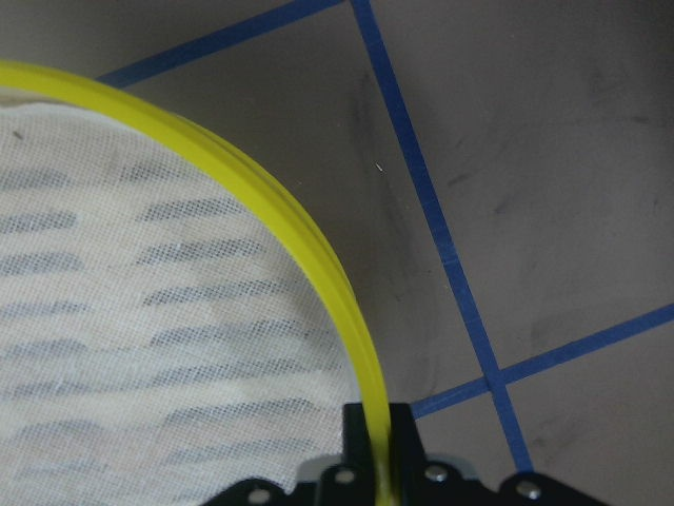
distant one of the spot at (503, 89), the spot at (344, 420):
The spot at (503, 89).
distant one of the spot at (427, 310), the spot at (217, 313):
The spot at (427, 310).
dist the spot at (494, 189) to the spot at (517, 488):
20.0 centimetres.
depth reading for the spot at (517, 488):
10.5 centimetres.
the spot at (494, 189) observed depth:
27.9 centimetres.
